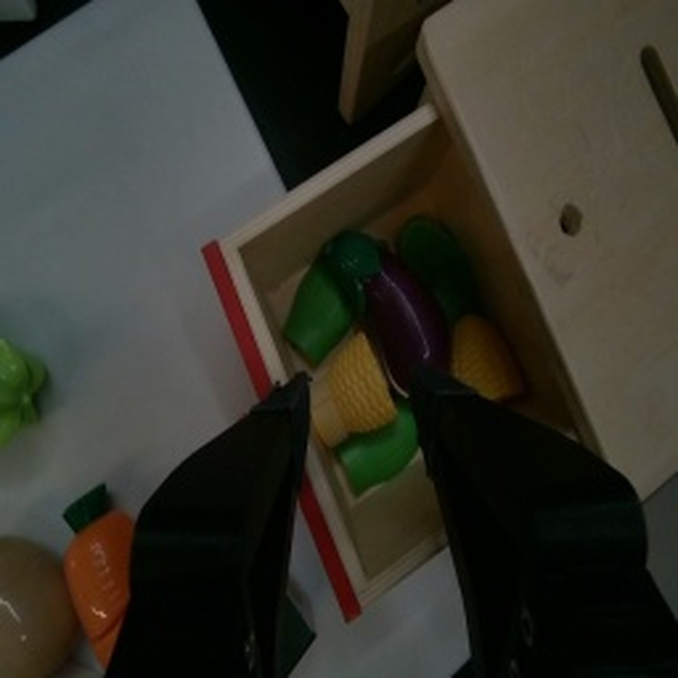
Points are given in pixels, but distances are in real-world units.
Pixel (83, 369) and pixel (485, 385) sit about 0.21 meters from each other.
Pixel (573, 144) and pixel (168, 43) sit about 0.22 meters from each other.
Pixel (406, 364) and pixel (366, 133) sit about 0.12 meters from each other.
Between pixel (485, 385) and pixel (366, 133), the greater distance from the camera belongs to pixel (366, 133).
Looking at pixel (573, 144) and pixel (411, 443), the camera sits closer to pixel (573, 144).
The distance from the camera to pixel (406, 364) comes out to 0.21 meters.
